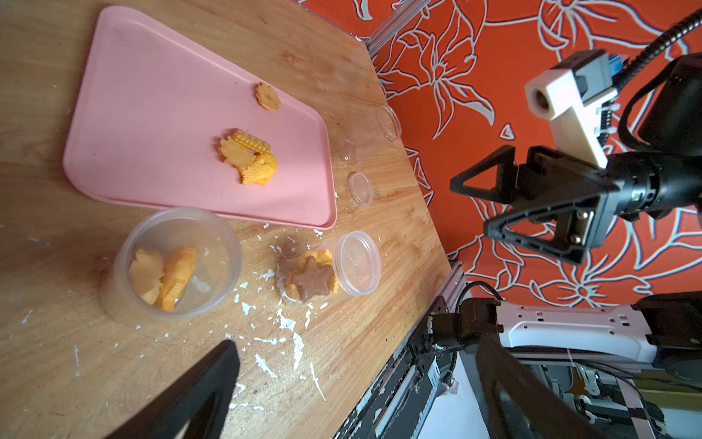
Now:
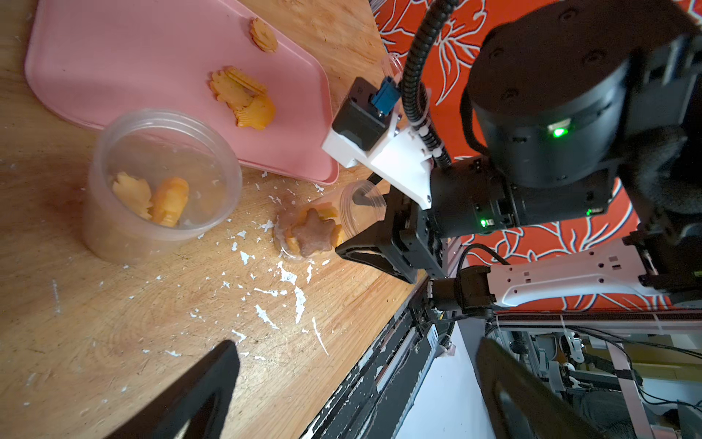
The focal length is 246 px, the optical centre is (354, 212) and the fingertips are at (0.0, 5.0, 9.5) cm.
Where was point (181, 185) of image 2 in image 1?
[189, 254]
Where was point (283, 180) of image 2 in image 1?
[283, 229]
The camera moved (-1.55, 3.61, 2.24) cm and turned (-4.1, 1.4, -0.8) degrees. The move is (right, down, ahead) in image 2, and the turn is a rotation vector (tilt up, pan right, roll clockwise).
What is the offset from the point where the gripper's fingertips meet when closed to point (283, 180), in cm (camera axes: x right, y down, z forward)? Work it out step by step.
Same point in image 1: (283, 229)
Lens distortion: small, but non-square pixels can throw off triangulation
Depth ~ 32.8 cm
Right of the camera ~ -9.5 cm
Down from the camera ~ -4.0 cm
Offset = (right, down, depth) - fingertips = (-9.5, -4.0, 32.8) - (0.0, 5.0, 9.5) = (-9.5, -9.0, 23.3) cm
Between the fingers? no
